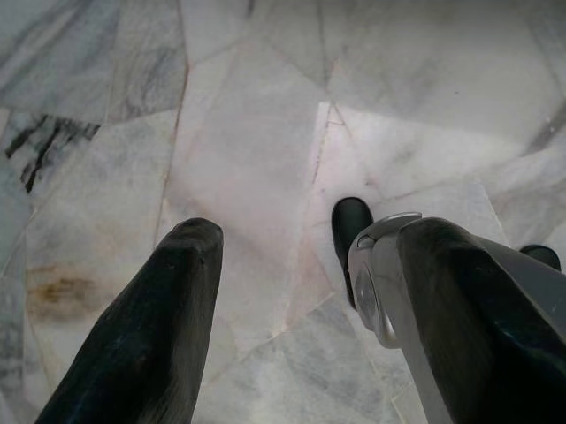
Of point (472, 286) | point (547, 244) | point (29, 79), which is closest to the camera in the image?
point (472, 286)

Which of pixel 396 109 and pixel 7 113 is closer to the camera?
pixel 396 109

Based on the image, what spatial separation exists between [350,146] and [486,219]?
0.25 meters

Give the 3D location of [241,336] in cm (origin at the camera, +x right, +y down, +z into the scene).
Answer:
(-8.1, 22.9, 64.3)

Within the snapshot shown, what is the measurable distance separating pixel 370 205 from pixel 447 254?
532 mm

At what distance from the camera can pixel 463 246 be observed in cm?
7.5

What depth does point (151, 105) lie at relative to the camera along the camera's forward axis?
25.08 inches

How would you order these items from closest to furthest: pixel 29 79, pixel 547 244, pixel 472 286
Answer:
1. pixel 472 286
2. pixel 547 244
3. pixel 29 79

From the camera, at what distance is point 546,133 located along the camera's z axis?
0.57 meters

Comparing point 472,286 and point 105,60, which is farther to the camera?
point 105,60

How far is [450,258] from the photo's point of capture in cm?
7.4

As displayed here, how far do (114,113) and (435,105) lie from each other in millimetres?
559

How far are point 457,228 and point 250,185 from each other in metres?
0.55

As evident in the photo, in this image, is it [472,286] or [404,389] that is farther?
[404,389]

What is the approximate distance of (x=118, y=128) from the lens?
647 millimetres

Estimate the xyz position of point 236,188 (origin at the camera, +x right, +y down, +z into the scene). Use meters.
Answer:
(-0.087, -0.035, 0.625)

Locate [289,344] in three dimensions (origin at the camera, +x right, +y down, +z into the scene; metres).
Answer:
(0.005, 0.240, 0.630)

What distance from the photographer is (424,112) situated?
58.3 centimetres

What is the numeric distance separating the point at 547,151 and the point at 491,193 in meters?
0.11

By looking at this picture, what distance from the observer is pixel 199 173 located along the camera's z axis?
0.63 meters

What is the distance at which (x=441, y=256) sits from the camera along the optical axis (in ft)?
0.25

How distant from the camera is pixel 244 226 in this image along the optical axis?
626mm

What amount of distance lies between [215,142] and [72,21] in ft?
1.17
